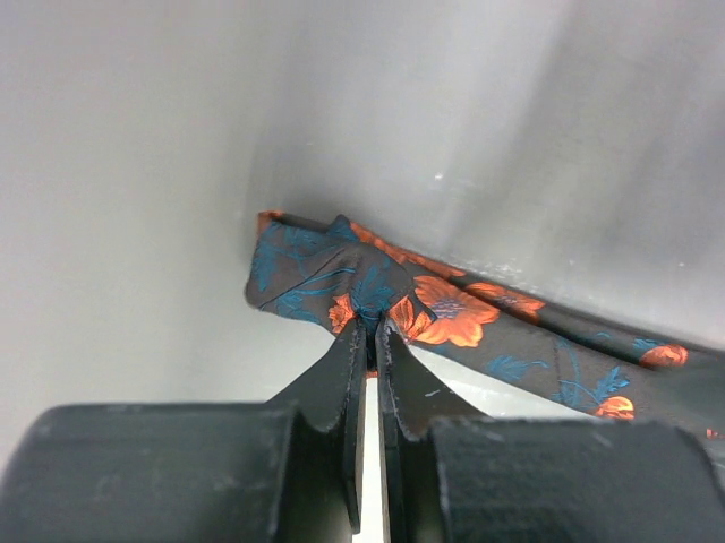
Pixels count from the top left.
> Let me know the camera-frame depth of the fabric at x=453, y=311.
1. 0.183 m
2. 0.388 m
1. 0.183 m
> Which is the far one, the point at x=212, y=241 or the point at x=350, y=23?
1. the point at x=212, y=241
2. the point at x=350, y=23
1. the point at x=212, y=241
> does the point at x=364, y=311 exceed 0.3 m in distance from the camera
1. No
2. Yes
1. No
